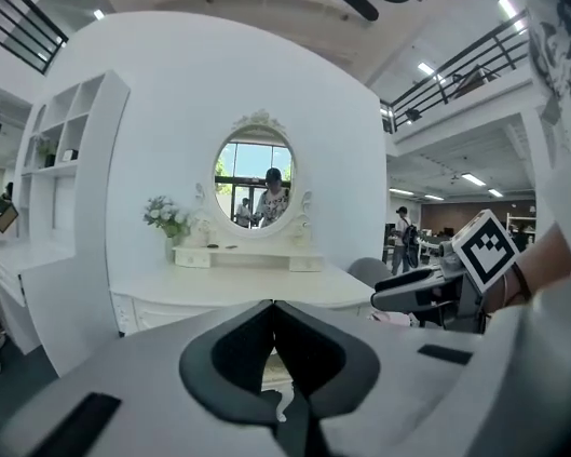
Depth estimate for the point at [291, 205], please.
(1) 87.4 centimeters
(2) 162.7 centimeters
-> 1
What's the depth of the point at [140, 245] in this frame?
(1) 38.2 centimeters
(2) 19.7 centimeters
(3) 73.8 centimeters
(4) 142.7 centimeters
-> 3
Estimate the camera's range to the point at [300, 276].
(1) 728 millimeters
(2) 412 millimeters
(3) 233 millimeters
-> 1
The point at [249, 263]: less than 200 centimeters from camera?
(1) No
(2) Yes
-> 2
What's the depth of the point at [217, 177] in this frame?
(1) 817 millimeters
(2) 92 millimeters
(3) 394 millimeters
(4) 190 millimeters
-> 1
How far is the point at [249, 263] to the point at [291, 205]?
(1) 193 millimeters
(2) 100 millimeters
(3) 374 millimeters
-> 3
